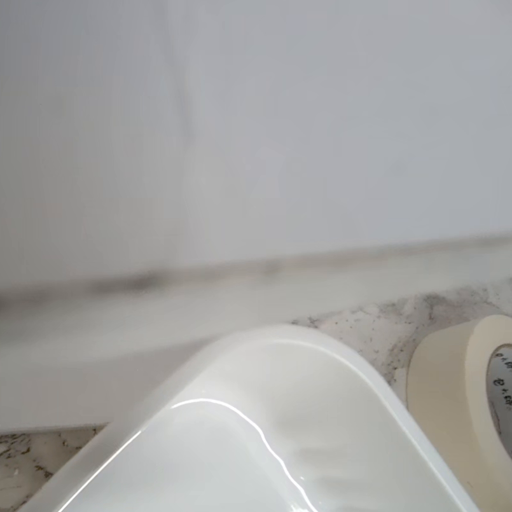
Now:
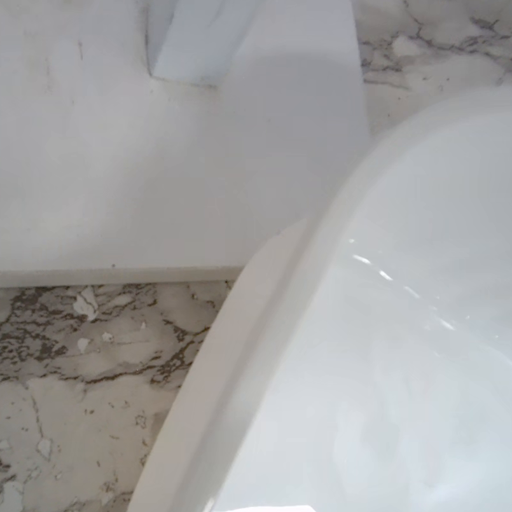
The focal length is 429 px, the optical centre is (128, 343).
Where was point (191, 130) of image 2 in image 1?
[61, 310]
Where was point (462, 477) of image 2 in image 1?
out of view
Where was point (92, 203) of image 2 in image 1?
out of view
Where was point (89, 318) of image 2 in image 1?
out of view
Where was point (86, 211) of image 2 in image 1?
out of view
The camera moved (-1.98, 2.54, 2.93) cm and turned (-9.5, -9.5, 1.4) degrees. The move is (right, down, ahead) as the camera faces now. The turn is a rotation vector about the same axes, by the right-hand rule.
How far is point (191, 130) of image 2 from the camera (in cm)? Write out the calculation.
Match in image 1: (61, 310)
Lens distortion: small, but non-square pixels can throw off triangulation
Depth ≈ 14.3 cm
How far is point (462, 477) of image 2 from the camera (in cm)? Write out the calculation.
Match in image 1: out of view, so can't triangulate
Depth ≈ 15.5 cm
